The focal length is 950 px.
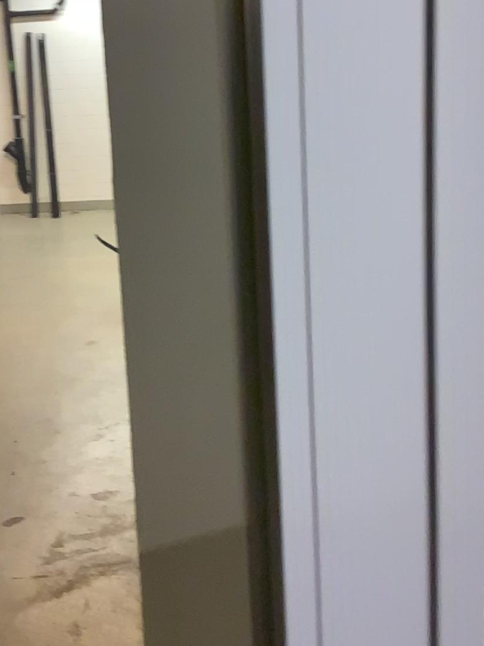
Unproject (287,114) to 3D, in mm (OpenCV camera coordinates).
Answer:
(23, -105, 472)

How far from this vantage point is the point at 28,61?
8.22 feet

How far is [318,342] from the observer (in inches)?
20.5

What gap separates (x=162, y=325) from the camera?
115 cm

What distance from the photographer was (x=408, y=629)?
59 centimetres

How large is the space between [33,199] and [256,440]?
2.19 metres

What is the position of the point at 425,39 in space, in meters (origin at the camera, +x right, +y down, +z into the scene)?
(0.10, -0.15, 0.49)

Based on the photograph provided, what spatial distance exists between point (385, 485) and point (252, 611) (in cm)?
22

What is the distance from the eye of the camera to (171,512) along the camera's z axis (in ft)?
4.09

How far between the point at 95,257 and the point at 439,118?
7.47 feet

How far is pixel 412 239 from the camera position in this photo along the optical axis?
52cm

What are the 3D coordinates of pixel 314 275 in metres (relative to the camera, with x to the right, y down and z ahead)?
(0.04, -0.03, 0.51)

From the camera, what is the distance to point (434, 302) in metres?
0.54

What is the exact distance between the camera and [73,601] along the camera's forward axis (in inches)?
127

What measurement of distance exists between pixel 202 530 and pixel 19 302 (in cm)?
170

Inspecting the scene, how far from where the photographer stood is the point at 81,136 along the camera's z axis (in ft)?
8.65
